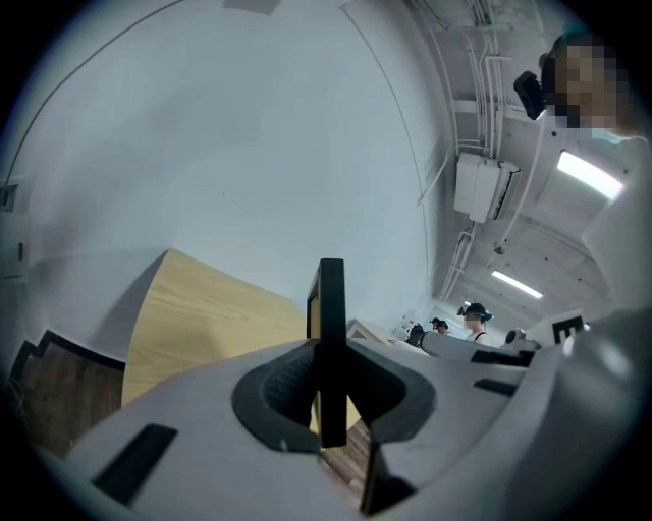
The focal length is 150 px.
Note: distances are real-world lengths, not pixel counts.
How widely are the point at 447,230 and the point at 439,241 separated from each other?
52.1 centimetres

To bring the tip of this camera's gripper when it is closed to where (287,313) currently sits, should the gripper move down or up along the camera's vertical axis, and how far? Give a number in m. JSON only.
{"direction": "down", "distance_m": 0.159}

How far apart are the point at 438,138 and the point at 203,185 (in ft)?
6.724

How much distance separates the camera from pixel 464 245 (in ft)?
7.203

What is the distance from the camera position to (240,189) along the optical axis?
45.1 centimetres

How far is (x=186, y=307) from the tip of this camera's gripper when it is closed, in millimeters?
332

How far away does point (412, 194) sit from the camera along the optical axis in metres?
1.190

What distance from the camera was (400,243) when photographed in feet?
4.531

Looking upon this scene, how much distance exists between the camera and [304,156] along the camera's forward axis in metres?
0.535

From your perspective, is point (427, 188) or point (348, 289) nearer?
point (348, 289)

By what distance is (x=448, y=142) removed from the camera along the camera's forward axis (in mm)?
1316

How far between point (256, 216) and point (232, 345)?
43.0 centimetres

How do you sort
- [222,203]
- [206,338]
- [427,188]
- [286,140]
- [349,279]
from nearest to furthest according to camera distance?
1. [206,338]
2. [222,203]
3. [286,140]
4. [349,279]
5. [427,188]

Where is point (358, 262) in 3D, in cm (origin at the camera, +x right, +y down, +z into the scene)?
(21.0, 0.9, 103.2)

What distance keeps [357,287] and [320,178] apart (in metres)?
0.817

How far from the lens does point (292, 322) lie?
54.5 centimetres

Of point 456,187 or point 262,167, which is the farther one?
point 456,187

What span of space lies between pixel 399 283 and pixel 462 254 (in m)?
1.830

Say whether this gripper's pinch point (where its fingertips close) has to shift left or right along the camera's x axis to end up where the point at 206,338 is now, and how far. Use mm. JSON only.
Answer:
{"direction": "left", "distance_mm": 233}

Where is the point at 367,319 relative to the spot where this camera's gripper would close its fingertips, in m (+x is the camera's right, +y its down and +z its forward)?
(0.422, 0.576, 1.456)

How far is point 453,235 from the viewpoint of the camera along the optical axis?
2958mm

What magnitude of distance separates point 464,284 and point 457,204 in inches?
150.37

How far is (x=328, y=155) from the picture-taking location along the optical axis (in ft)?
1.956

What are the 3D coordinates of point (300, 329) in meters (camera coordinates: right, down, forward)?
(-0.099, 0.250, 0.527)

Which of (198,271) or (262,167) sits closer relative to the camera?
(198,271)

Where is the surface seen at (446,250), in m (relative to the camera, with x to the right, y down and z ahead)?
(3.013, -0.251, 3.308)

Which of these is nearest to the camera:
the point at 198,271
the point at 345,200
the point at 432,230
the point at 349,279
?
the point at 198,271
